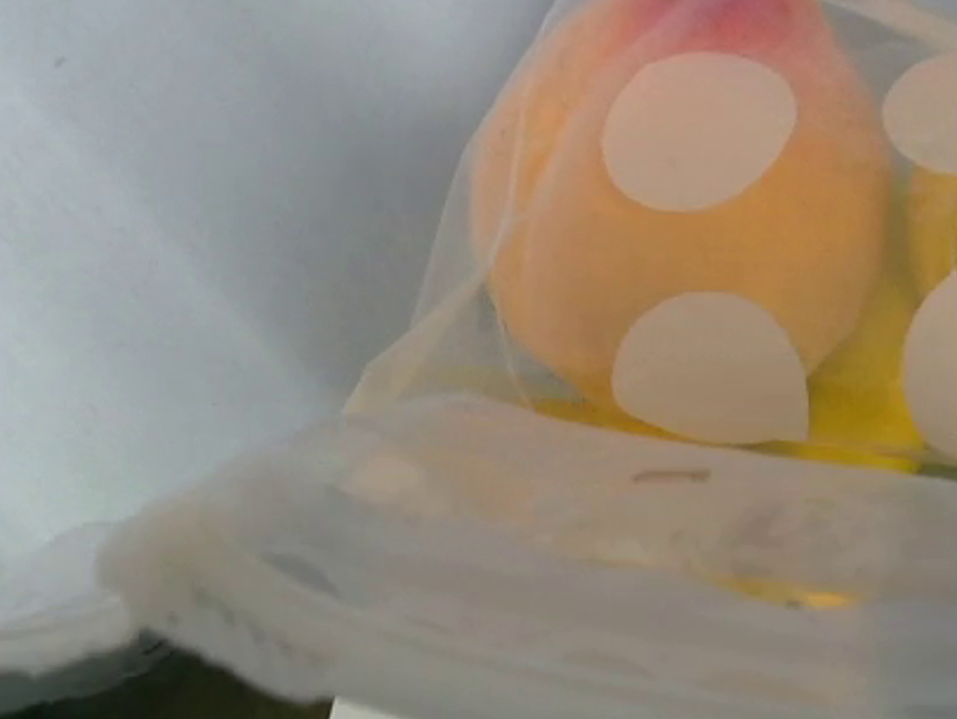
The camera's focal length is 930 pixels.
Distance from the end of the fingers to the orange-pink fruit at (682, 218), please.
about 1.9 inches

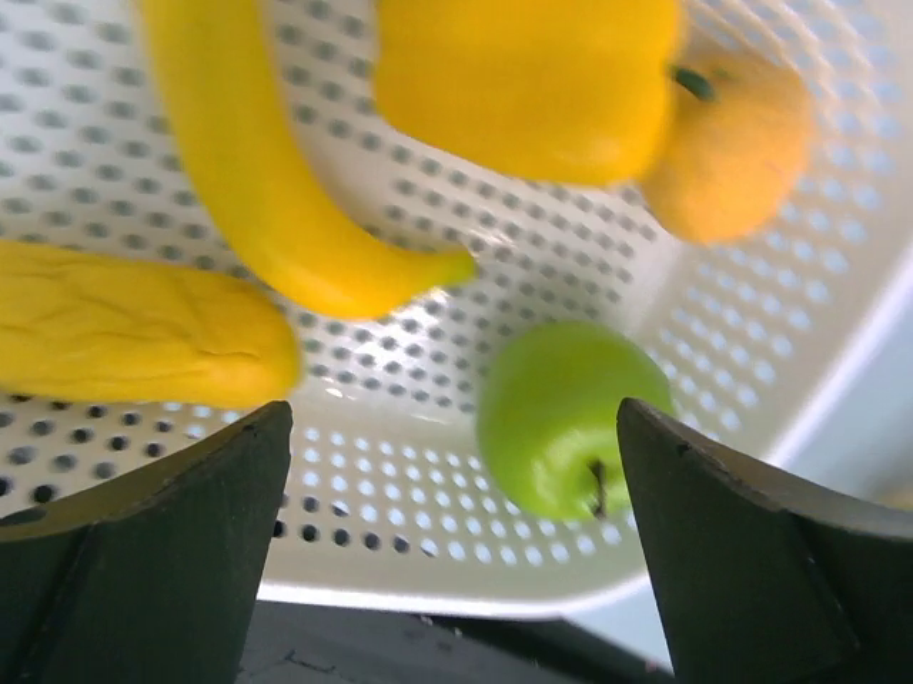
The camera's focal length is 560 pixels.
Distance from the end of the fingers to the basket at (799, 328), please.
about 5.7 inches

